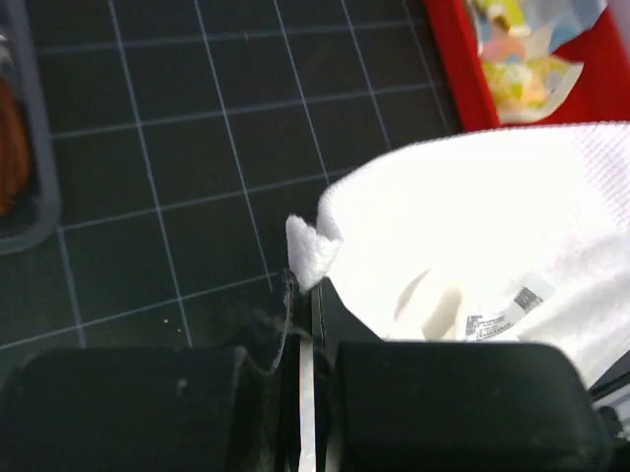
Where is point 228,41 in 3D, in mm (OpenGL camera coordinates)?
(-116, 263, -513)

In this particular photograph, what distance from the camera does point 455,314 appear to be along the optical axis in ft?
0.802

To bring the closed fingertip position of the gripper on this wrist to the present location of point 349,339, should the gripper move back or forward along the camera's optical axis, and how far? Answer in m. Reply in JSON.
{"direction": "back", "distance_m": 0.065}

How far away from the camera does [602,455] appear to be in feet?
0.096

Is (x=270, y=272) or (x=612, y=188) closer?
(x=612, y=188)

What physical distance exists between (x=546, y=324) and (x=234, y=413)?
274mm

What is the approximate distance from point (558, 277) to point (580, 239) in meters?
0.029

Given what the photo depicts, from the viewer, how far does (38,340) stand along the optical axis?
1.287ft

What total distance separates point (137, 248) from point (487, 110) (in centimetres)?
47.9

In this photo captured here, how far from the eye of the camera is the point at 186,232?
451 mm

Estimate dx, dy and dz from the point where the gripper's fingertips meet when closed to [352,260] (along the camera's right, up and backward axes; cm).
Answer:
(2.1, 0.7, -4.0)

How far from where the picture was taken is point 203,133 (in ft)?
1.574

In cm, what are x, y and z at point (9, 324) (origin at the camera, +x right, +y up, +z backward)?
(-31.2, -8.7, -38.8)

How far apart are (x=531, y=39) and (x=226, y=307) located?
0.624 metres

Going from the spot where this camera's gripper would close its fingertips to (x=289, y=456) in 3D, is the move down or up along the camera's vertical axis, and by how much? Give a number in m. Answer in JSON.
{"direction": "down", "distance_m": 0.027}

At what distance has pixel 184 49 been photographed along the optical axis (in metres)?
0.494

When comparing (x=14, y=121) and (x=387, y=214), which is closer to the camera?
(x=387, y=214)

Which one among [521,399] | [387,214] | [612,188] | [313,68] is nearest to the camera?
[521,399]

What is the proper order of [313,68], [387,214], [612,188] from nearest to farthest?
1. [387,214]
2. [612,188]
3. [313,68]

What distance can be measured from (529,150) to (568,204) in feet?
0.150

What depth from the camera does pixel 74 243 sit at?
418mm

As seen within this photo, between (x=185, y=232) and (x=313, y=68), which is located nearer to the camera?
(x=185, y=232)

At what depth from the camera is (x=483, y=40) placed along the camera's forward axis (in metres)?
0.568

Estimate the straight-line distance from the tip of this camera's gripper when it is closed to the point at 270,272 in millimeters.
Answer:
323

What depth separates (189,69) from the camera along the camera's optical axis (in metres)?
0.491

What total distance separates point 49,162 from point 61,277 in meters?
0.131

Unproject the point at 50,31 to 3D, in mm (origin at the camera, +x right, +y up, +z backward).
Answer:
(-316, 246, -455)
